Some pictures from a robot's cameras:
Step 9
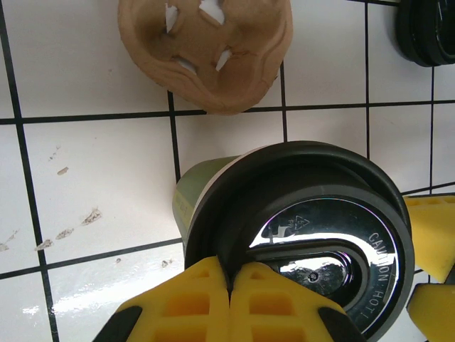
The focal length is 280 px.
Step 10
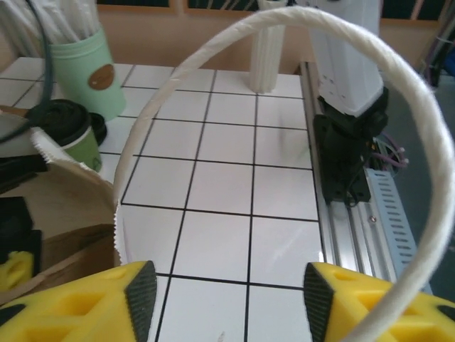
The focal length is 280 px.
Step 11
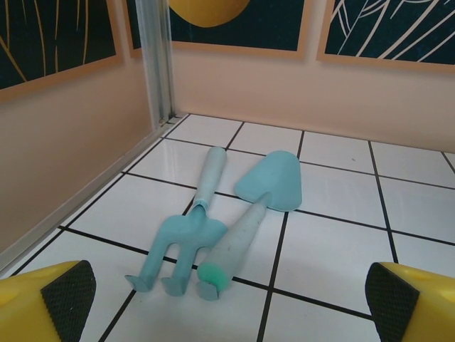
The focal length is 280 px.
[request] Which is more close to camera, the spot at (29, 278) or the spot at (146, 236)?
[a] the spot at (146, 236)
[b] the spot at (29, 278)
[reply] b
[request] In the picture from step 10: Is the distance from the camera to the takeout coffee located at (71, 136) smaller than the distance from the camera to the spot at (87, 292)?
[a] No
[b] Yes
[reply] a
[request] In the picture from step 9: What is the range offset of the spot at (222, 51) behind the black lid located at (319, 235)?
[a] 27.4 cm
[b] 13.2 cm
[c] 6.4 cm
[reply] b
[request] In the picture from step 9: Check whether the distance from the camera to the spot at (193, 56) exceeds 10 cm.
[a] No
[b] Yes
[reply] b
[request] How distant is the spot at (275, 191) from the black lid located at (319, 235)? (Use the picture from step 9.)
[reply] 2.2 cm
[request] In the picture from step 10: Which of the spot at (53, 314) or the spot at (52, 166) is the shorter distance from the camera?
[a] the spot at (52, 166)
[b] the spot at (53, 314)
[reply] b
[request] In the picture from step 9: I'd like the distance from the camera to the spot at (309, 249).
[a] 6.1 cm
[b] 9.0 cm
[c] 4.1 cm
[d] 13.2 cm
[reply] b
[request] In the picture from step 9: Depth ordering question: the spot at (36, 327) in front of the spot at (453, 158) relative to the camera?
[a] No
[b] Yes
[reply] b
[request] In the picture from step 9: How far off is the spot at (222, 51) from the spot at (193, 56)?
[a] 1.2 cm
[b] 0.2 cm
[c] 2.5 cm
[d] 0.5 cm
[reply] c
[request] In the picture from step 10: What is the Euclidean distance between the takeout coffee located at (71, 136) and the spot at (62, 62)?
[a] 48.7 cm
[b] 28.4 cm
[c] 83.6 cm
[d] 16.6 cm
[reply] d
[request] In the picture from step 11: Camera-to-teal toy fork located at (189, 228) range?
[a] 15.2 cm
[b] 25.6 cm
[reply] b
